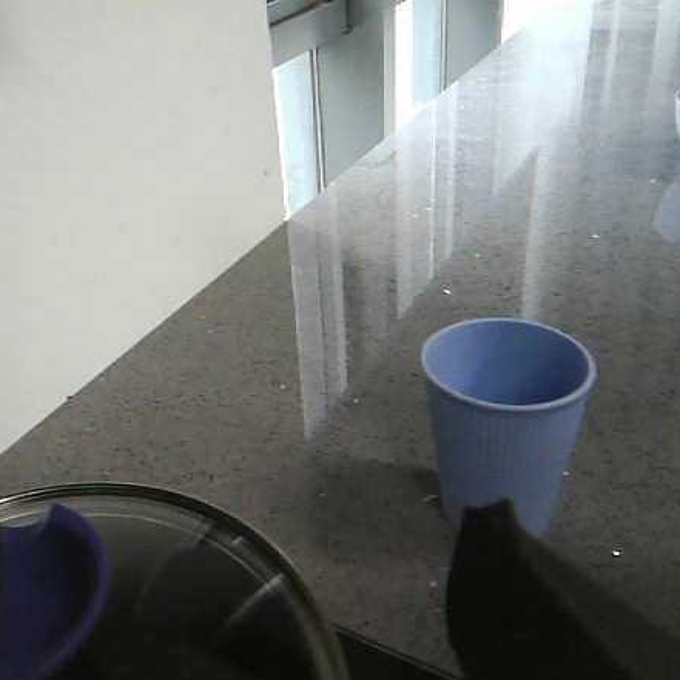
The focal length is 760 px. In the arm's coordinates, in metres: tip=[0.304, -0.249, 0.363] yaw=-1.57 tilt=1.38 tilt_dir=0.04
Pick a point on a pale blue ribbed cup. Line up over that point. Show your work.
Pale blue ribbed cup: at (512, 381)
Going straight down, the gripper lands: below the picture
Gap right in the picture ≈ 0.132 m
Gap up in the picture ≈ 0.265 m
Picture right, in the arm's axes = (cos(yaw), sin(yaw)) = (cos(-1.57), sin(-1.57)) = (0.001, -1.000)
Picture up, in the arm's axes = (-sin(yaw), cos(yaw)) = (1.000, 0.001)
Move = gap right × picture right + gap up × picture up = 0.132 × (0.001, -1.000) + 0.265 × (1.000, 0.001) = (0.265, -0.132) m
Goal = tip + move = (0.304, -0.249) + (0.265, -0.132) = (0.569, -0.381) m
Length of the move = √(0.265² + (-0.132)²) = 0.296 m
Lined up before moving (within 0.02 m)? 0.296 ≥ 0.02, so no
